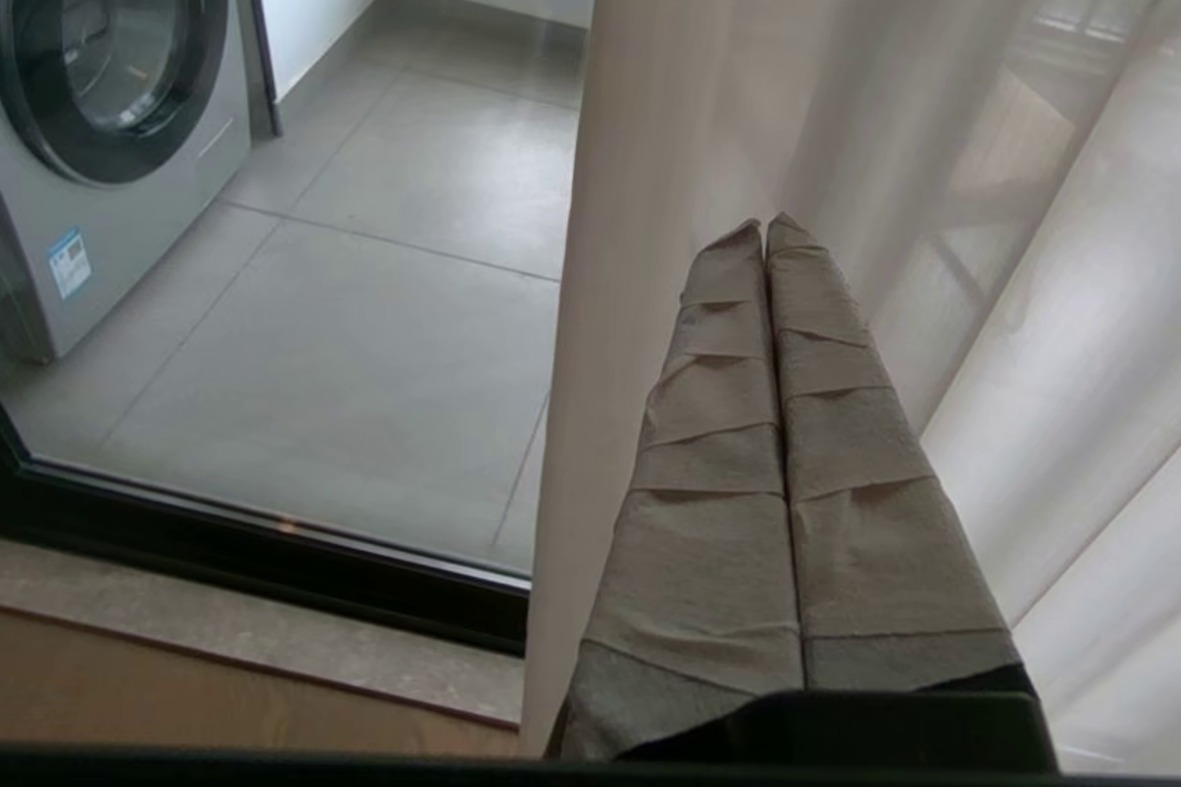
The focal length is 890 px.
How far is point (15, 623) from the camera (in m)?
1.056
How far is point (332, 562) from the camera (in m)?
1.119
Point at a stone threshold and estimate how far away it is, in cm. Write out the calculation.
Location: (160, 615)
Opposite edges: (190, 653), (206, 586)
Span in the image = sqrt((206 - 190)^2 + (653 - 586)^2) = 69 px
Physical span: about 7.9 cm
Distance = focal length * physical span / span in the image = 890 * 7.9 / 69 = 101.9 cm
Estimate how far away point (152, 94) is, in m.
1.312
